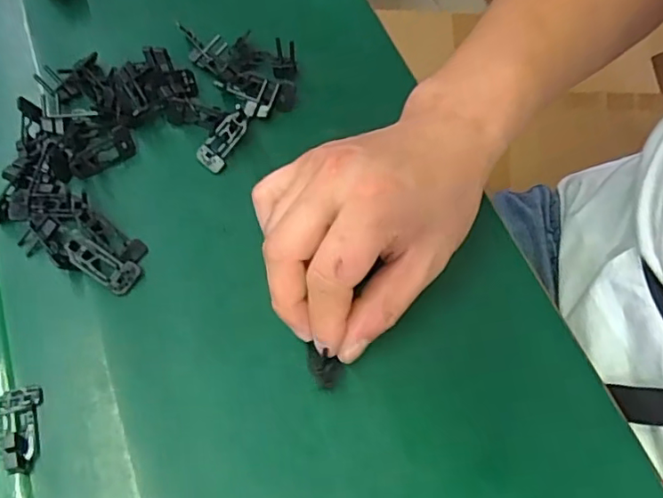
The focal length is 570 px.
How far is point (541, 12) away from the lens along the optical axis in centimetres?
34.8

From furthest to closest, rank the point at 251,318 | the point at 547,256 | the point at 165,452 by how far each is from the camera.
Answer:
the point at 547,256 > the point at 251,318 > the point at 165,452

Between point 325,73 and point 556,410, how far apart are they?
26.2cm

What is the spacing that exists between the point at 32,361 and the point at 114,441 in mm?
66

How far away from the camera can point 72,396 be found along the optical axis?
11.49 inches

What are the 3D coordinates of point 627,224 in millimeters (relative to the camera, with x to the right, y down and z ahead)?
(210, -17, 429)

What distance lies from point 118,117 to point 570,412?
0.32 meters

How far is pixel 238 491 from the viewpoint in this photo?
0.925 ft

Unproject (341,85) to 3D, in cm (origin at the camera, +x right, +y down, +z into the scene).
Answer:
(0.6, -11.5, 40.5)

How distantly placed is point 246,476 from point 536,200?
34.9cm

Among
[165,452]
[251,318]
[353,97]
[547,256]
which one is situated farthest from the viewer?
[547,256]

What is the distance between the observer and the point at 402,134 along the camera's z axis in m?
0.31

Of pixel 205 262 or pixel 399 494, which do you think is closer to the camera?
pixel 399 494

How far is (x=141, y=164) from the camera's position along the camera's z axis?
363 mm

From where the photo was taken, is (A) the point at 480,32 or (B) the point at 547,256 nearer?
(A) the point at 480,32

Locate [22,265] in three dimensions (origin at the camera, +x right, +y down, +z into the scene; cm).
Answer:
(-18.2, 1.0, 32.2)

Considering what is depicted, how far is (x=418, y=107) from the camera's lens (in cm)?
34.2

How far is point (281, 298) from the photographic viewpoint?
0.29 m

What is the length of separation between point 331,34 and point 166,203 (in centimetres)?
18.2

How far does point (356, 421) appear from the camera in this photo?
305mm

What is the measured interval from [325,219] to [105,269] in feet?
0.44

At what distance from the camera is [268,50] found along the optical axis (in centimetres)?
41.3

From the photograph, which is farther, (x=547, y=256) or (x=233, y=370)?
(x=547, y=256)
